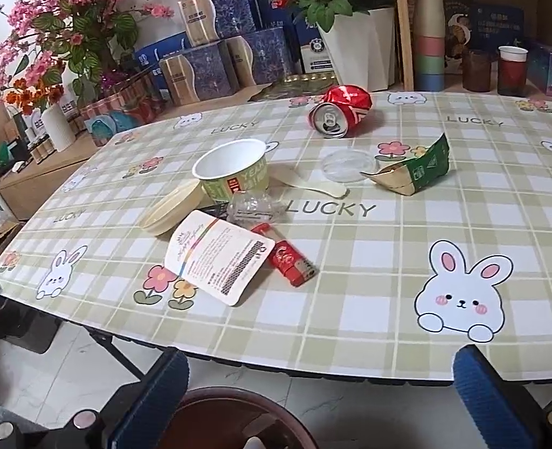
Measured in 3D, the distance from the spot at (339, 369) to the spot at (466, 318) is 0.099 metres.
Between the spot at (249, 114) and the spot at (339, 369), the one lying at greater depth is the spot at (249, 114).
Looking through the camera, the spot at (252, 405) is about 0.356 metres away.
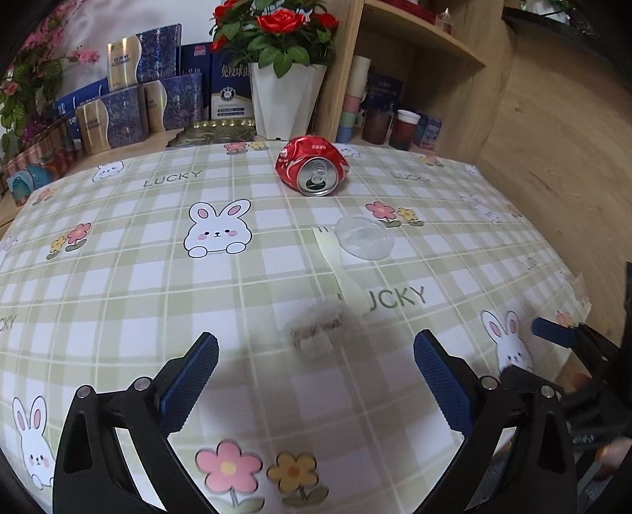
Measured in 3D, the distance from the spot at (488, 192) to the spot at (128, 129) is 0.956 metres.
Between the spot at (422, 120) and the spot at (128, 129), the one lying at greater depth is the spot at (422, 120).
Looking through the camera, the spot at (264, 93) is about 0.408 metres away.
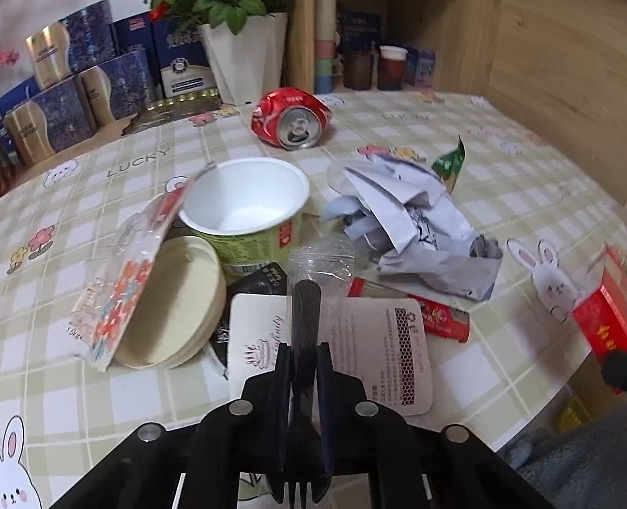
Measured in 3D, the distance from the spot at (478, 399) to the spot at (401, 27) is 0.973 metres.
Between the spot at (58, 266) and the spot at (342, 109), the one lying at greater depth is the spot at (342, 109).
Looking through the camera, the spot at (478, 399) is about 0.144 metres away.
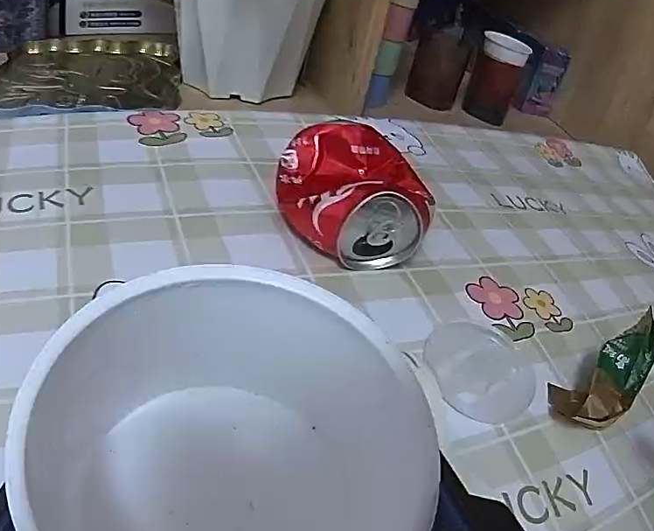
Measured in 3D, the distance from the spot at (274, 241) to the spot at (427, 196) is 0.095 metres.
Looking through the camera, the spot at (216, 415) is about 0.117 metres away.
